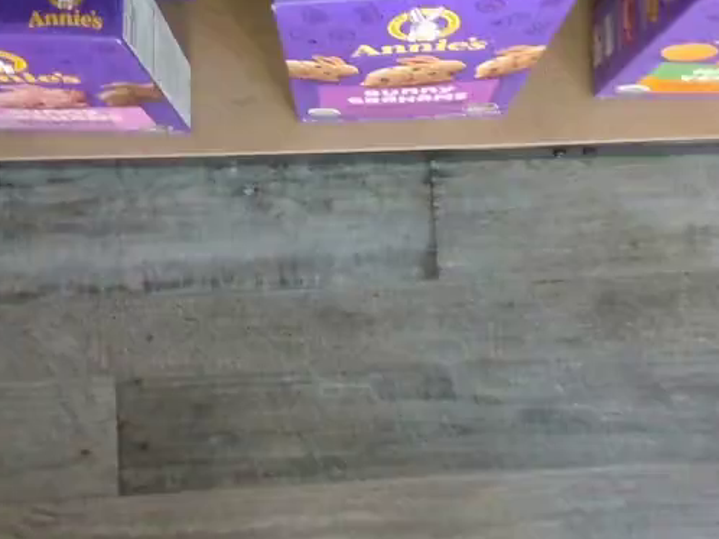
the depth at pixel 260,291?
Pixel 260,291 sits about 642 millimetres away.

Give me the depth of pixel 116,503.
Maybe 625 millimetres.

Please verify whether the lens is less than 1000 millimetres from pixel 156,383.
yes

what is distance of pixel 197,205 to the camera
Depth: 649 millimetres.

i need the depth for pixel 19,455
About 628 millimetres from the camera.

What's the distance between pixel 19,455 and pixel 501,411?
Approximately 351 millimetres.

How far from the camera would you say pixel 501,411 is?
635 millimetres from the camera.

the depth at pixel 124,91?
It's roughly 466 millimetres from the lens.

